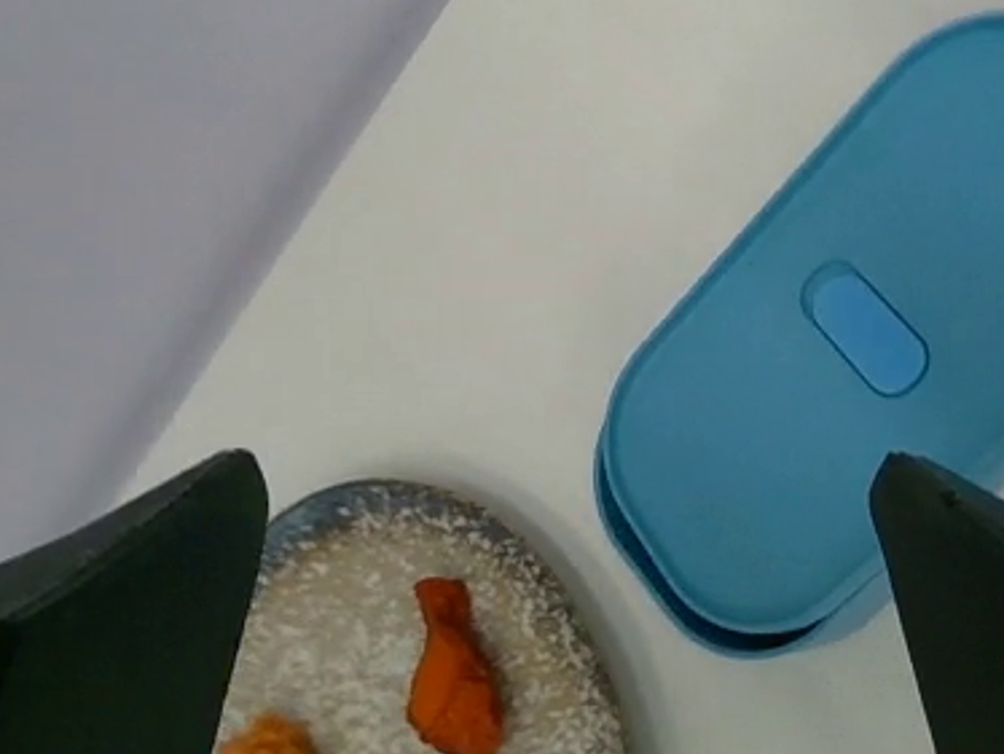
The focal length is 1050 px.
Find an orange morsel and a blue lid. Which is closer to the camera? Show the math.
Orange morsel: pixel (455, 701), depth ≈ 38.3 cm
Blue lid: pixel (991, 232), depth ≈ 28.2 cm
Compare the depths: 28.2 < 38.3
Closer: blue lid
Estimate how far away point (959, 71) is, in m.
0.295
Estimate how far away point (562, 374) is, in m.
0.422
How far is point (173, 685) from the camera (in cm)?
11.6
